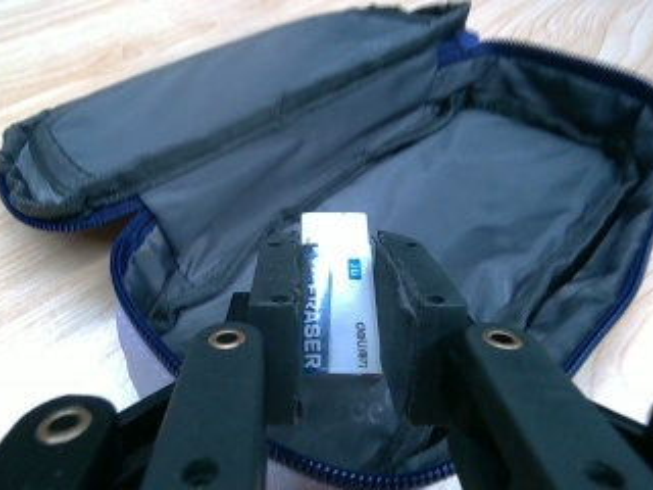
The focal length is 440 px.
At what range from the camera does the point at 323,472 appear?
7.7 cm

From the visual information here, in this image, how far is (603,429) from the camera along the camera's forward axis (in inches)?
2.12

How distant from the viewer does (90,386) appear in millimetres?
139

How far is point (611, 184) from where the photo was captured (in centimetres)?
19.2

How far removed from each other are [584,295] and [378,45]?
12.4 cm

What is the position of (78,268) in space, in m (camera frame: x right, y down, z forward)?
(-0.096, 0.009, 0.163)

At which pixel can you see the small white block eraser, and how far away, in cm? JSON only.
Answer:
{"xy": [337, 297], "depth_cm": 10.0}

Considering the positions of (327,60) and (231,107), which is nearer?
(231,107)

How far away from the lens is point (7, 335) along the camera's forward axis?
145 millimetres

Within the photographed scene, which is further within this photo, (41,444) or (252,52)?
(252,52)

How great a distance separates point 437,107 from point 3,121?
0.707 feet

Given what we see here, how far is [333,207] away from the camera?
0.187m

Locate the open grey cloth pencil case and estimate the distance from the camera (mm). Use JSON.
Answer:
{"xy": [494, 194], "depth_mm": 198}

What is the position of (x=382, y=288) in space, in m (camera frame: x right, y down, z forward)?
(0.012, 0.009, 0.096)

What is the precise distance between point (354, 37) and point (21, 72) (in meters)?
0.177

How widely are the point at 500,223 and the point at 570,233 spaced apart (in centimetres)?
2.5

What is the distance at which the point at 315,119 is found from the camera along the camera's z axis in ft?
0.584

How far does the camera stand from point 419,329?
0.076 metres

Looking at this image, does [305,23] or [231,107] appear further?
[305,23]
